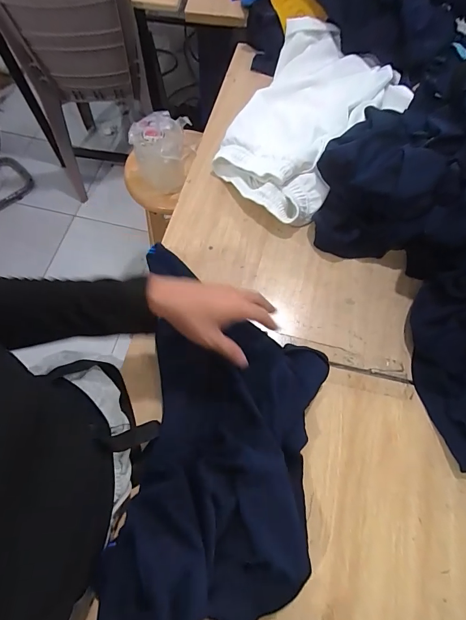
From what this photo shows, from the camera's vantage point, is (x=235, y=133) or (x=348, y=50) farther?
(x=348, y=50)

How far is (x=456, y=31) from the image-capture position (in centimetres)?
92.4

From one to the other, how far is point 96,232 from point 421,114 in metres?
1.479

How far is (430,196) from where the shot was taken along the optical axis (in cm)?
55.5

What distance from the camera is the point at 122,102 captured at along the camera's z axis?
6.615ft

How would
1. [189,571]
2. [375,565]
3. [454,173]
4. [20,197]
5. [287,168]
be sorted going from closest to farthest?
[189,571] < [375,565] < [454,173] < [287,168] < [20,197]

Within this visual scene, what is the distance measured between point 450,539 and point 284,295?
419mm

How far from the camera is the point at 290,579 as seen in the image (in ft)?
1.322

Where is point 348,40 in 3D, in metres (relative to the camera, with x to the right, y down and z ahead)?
(0.266, -0.621, 0.813)

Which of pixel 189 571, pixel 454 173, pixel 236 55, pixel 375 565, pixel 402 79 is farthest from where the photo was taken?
pixel 236 55

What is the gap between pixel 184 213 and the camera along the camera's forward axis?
2.222 ft

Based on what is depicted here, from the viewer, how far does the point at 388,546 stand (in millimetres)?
474

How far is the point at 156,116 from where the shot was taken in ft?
2.828

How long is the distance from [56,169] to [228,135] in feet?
5.012

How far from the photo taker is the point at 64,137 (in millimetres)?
1640

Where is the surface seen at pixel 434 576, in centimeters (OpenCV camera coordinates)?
(26.3, 34.9, 46.3)

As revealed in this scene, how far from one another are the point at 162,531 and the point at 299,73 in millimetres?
924

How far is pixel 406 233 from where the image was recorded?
1.902 feet

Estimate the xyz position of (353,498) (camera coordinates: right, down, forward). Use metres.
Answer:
(0.169, 0.265, 0.496)

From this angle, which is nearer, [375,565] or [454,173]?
[375,565]

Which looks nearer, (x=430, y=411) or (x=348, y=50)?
(x=430, y=411)

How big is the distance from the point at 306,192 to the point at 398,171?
0.162 meters

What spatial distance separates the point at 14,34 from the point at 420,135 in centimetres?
126.1
